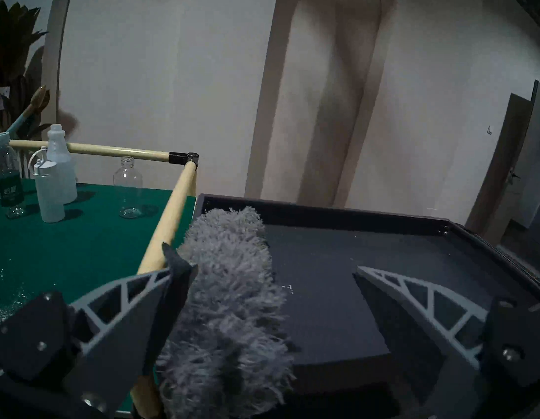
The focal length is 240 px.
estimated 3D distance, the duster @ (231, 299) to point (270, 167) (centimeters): 167
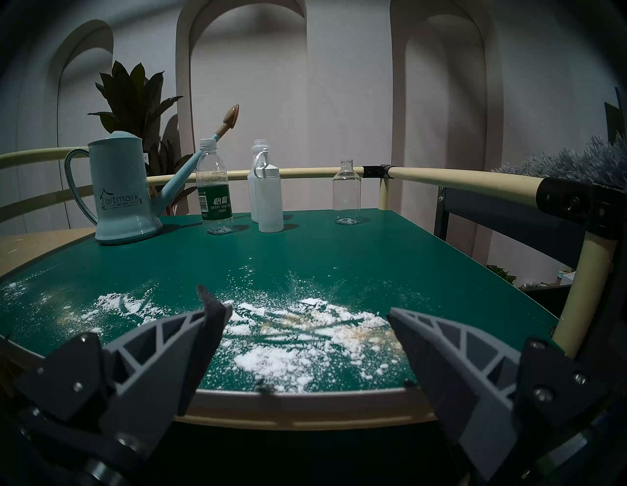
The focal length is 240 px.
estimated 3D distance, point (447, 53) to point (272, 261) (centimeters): 199
